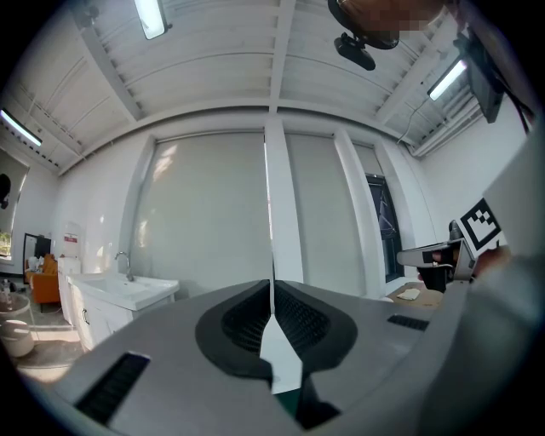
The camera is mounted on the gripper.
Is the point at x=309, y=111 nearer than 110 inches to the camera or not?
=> yes
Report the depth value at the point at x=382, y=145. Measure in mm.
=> Looks like 1533 millimetres.
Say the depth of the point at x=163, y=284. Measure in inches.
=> 30.1 inches or so.
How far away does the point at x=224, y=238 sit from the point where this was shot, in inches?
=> About 44.8 inches.
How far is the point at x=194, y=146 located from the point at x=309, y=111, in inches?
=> roughly 62.5 inches
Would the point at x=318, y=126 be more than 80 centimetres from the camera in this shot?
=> yes
